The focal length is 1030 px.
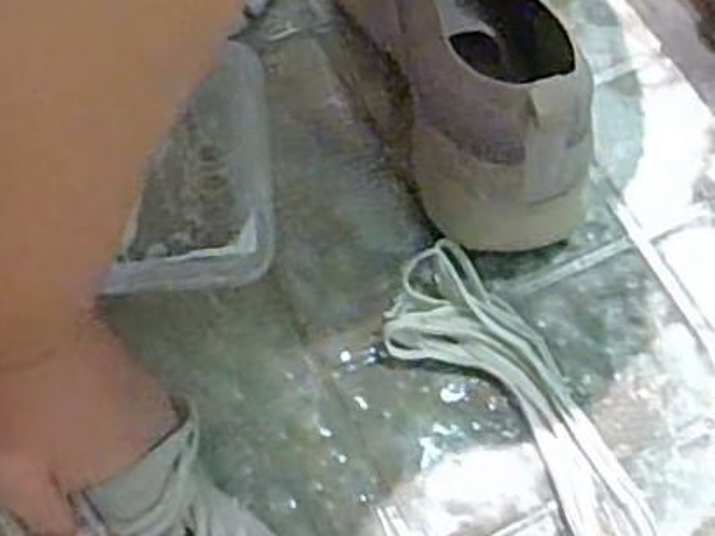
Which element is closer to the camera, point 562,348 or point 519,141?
point 519,141

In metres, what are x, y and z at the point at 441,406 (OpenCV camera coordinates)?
(0.039, 0.065, 0.491)

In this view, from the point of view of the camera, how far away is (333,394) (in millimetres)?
492

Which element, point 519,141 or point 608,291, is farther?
point 608,291

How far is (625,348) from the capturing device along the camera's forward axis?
51.5cm

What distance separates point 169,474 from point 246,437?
2.77 inches

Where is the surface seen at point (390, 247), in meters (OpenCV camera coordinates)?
(0.017, -0.010, 0.528)

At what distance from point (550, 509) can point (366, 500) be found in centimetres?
8.3

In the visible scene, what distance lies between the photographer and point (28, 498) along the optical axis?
379mm

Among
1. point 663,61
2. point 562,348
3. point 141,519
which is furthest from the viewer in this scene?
point 663,61

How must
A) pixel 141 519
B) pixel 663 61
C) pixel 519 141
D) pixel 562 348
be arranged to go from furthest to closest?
pixel 663 61
pixel 562 348
pixel 519 141
pixel 141 519

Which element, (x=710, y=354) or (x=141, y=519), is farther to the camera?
(x=710, y=354)

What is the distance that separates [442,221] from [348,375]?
0.09 metres

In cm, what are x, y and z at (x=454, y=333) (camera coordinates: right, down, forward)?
(4.7, 3.2, 50.1)

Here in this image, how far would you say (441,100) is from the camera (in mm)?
487

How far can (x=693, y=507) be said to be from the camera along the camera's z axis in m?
0.48

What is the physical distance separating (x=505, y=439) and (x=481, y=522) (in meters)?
0.04

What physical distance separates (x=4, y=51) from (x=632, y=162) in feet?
1.21

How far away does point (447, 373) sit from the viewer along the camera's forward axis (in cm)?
49.8

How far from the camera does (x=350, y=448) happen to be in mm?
482

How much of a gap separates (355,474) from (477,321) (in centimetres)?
9.4

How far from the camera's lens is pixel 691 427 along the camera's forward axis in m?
0.50

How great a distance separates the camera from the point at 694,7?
2.044ft
